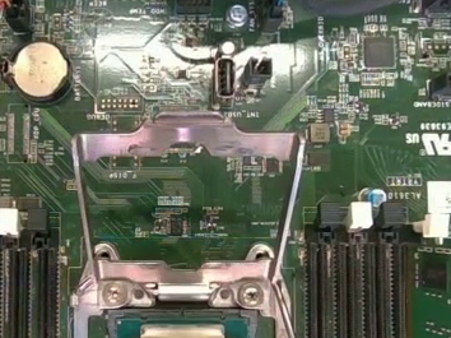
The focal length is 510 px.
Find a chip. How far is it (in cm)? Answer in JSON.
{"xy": [380, 49], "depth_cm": 18.3}
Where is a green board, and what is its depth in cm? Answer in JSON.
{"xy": [352, 80], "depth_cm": 18.3}
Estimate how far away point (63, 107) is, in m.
0.184
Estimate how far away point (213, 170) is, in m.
0.181
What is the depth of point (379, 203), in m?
0.172
